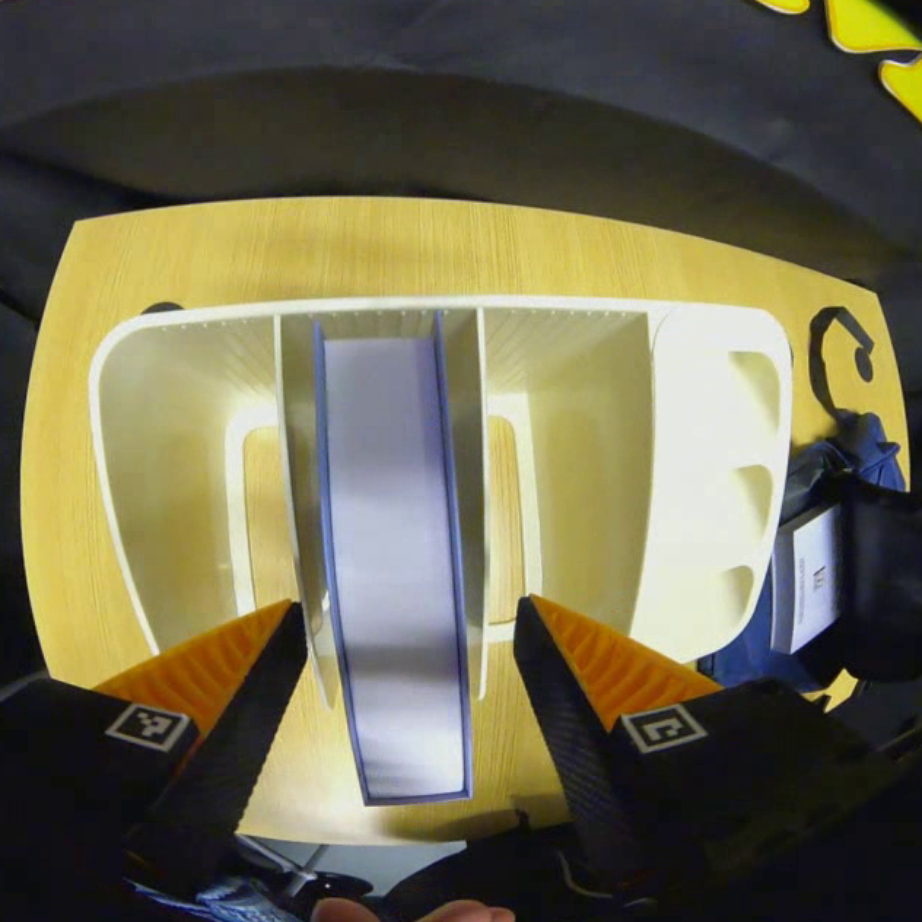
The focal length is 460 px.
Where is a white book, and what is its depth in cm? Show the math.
Position in the image: (388, 477)
Edge pixels: (326, 567), (458, 557)
Size in pixels = √((458 − 326)² + (567 − 557)²) = 132 px
Physical size ≈ 3.6 cm
Distance from the camera = focal length × physical size ÷ size in pixels = 460 × 3.6 ÷ 132 = 12.5 cm
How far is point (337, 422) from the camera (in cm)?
12.1
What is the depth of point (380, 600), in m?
0.12
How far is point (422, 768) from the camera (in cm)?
10.6
